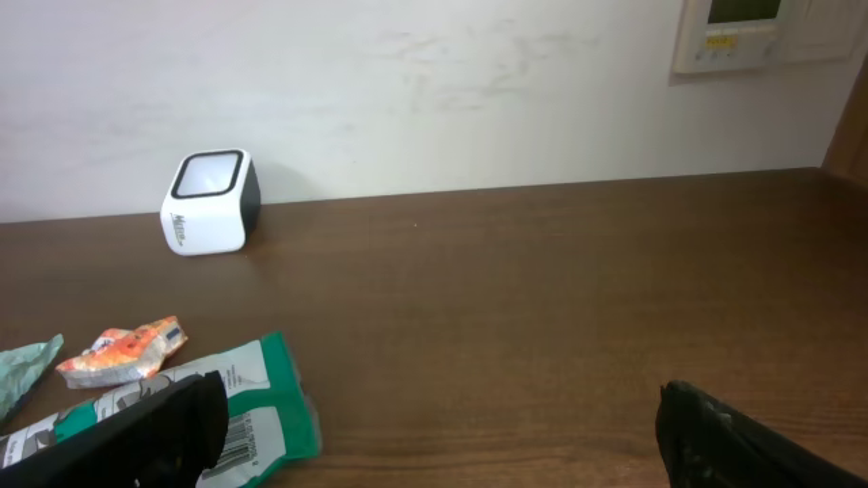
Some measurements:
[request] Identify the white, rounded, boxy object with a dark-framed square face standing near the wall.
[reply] It looks like a small desktop barcode scanner.
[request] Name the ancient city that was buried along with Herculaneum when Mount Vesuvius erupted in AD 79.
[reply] Pompeii
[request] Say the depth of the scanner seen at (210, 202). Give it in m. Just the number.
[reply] 0.495
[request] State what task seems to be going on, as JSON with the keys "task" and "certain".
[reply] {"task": "picking up packaged items and possibly scanning them", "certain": false}
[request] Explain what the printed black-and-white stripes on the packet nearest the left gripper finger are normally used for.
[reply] They are a barcode, normally scanned to identify a product.
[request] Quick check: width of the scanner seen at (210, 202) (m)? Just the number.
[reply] 0.113
